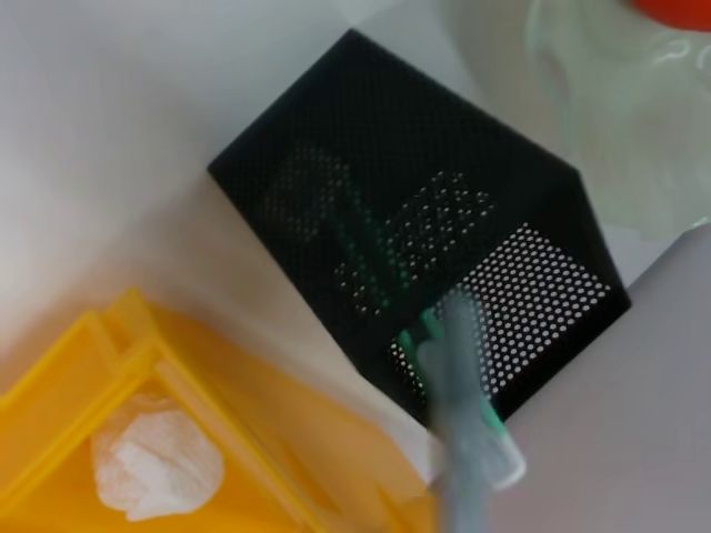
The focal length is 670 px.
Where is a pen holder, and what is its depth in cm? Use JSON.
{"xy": [411, 233], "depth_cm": 17.2}
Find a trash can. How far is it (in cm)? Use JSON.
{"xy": [67, 379], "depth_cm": 20.4}
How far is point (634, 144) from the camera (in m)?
0.314
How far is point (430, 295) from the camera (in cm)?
15.9
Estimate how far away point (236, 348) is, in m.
0.286
